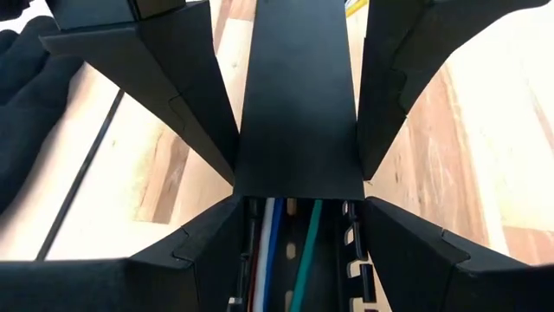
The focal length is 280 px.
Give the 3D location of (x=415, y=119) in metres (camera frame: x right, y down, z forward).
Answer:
(0.089, -0.026, 0.182)

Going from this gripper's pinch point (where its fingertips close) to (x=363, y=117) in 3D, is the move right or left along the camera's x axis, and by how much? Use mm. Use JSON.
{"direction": "right", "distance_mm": 20}

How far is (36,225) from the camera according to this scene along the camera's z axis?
144mm

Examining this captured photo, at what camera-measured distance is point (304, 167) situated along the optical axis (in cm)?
10.9

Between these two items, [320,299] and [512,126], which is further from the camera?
[512,126]

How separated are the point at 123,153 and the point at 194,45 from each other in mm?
108

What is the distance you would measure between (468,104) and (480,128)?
0.064 ft

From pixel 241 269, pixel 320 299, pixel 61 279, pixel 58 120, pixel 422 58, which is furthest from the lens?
pixel 58 120

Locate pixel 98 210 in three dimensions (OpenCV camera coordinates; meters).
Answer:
(-0.097, 0.027, 0.149)

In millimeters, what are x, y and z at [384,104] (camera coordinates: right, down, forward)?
(33, -17, 88)

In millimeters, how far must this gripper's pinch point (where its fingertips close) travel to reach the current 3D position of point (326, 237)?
26

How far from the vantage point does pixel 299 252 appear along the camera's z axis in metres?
0.126

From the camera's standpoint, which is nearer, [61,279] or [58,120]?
[61,279]

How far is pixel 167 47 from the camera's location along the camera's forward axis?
2.89 inches

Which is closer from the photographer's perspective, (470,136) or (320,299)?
(320,299)

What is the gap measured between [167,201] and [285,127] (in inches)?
3.20

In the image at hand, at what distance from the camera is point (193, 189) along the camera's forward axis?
0.156 metres

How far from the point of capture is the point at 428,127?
0.588 ft

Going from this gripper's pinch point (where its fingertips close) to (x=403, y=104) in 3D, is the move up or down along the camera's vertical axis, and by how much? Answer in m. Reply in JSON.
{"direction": "up", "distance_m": 0.036}

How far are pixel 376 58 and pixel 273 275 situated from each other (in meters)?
0.094

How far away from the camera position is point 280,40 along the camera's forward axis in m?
0.132

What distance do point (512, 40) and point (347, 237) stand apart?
0.747ft

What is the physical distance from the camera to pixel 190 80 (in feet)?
0.280

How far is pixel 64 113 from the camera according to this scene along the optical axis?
0.177 m

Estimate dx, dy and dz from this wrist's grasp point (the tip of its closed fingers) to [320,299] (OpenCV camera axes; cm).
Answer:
(0.8, 4.1, 0.9)

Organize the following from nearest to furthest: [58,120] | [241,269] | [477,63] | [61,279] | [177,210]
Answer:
[61,279] < [241,269] < [177,210] < [58,120] < [477,63]

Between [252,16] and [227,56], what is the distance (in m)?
0.049
